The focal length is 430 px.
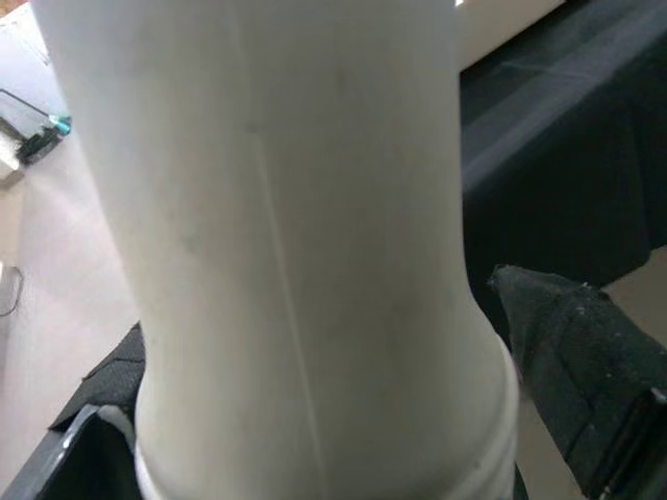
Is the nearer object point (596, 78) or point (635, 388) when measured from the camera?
point (635, 388)

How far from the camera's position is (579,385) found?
0.222 feet

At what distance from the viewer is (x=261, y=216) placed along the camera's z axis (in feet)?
0.172

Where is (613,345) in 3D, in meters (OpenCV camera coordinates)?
(0.041, 0.014, 0.063)

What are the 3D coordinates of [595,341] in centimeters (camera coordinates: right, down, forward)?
(4.0, 1.4, 6.5)

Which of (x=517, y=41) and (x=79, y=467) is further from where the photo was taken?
(x=517, y=41)

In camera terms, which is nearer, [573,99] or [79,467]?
[79,467]

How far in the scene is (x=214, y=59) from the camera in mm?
54

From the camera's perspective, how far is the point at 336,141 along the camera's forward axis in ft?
0.169

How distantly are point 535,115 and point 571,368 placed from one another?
150mm

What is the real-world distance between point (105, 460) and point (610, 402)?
0.074 meters

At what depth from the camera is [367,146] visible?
0.173 feet

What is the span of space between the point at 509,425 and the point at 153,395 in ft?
0.172

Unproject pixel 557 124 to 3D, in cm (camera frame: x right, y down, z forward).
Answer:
(9.4, -5.4, 18.2)

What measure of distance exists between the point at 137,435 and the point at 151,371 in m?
0.010

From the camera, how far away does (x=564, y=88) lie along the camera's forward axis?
0.193 m

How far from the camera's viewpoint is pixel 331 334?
5.5 cm

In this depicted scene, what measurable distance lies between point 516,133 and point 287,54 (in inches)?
6.27

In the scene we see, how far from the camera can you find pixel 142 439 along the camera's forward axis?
6.4 centimetres

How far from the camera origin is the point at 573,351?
7.0 centimetres
